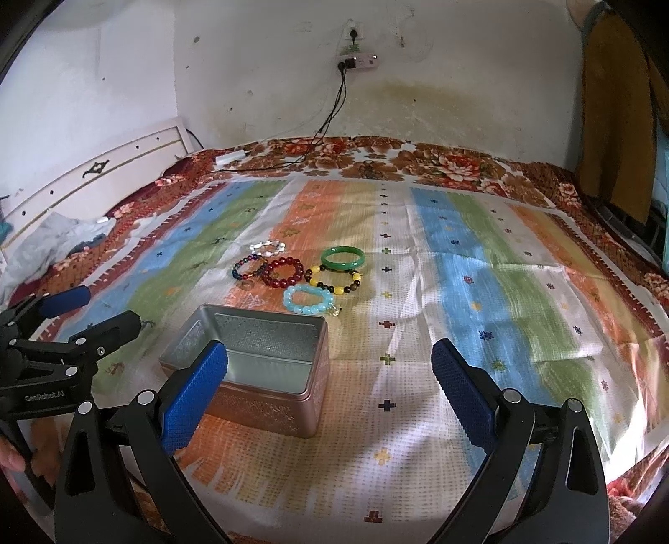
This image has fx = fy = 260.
**distance from camera to pixel (363, 363)? Answer in a sentence.**
From the viewpoint of this photo, pixel (363, 363) is 0.263 m away.

**Camera distance of pixel (430, 385)? Answer in a sentence.**
The distance from the camera to pixel (430, 385) comes out to 0.228 m.

**How much distance separates the camera from pixel (251, 433)? Answer in a sentence.**
Measured from the camera, pixel (251, 433) is 0.193 m away.

**the depth at pixel (302, 383)? Answer in a sentence.**
Pixel (302, 383) is at a depth of 0.247 m.

**i need the depth for pixel (250, 206)
Answer in a sentence.**
Pixel (250, 206) has a depth from the camera of 0.634 m.

